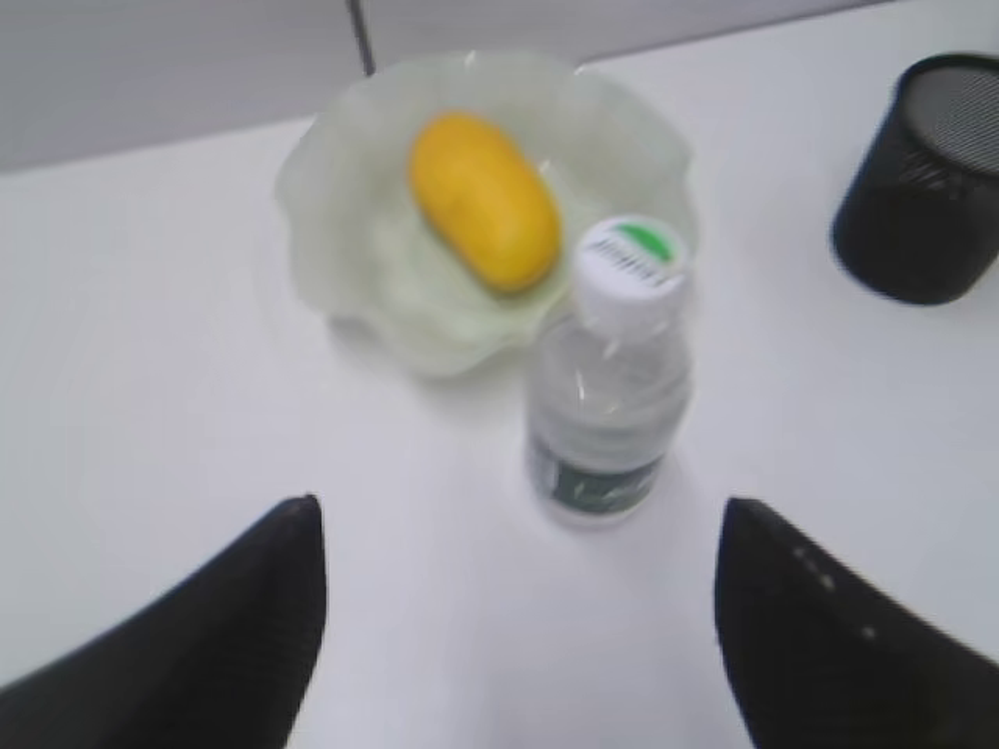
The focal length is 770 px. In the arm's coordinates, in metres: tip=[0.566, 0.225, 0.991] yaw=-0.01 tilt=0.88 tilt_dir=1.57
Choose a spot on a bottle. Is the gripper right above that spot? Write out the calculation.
Bottle: at (609, 392)
Spot straight below the gripper: (512, 705)
Offset right in the picture ≈ 0.031 m
Offset up in the picture ≈ 0.083 m
Picture right, in the arm's axes = (cos(yaw), sin(yaw)) = (cos(-0.01), sin(-0.01)) = (1.000, -0.010)
Picture up, in the arm's axes = (-sin(yaw), cos(yaw)) = (0.010, 1.000)
Move = offset right * picture right + offset up * picture up = 0.031 * (1.000, -0.010) + 0.083 * (0.010, 1.000) = (0.032, 0.083) m
Goal = tip + move = (0.566, 0.225) + (0.032, 0.083) = (0.598, 0.308) m
Distance to move = sqrt(0.032^2 + 0.083^2) = 0.089 m
Lined up (within 0.02 m)? 0.089 >= 0.02, so no
